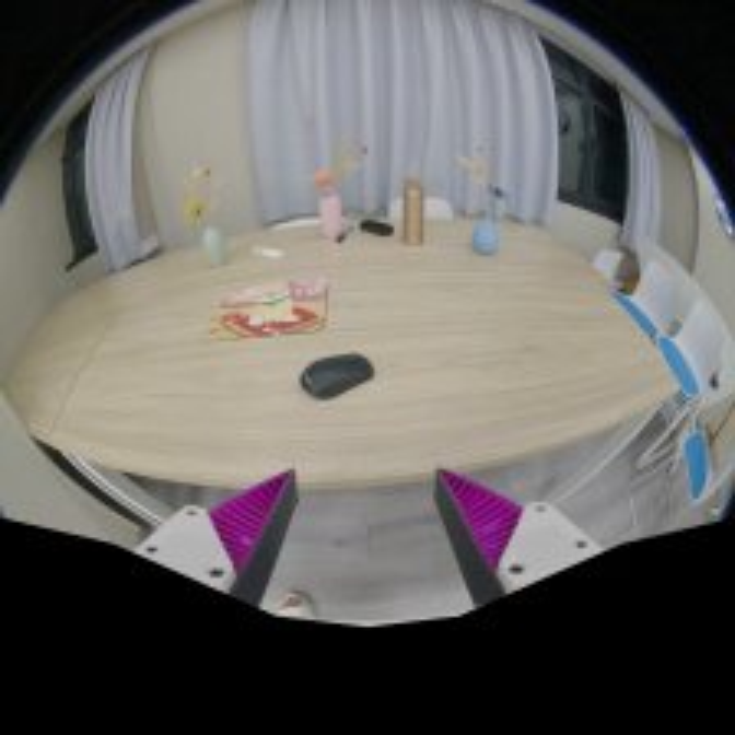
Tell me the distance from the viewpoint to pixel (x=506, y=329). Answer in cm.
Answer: about 51.4 centimetres
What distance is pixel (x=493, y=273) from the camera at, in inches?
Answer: about 27.1 inches
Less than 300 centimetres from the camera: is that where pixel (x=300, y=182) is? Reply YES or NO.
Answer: YES
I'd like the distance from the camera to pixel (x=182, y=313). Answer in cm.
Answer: about 59.6 centimetres
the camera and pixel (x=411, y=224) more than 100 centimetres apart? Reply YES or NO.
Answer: NO
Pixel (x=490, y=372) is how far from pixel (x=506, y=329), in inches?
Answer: about 5.4 inches
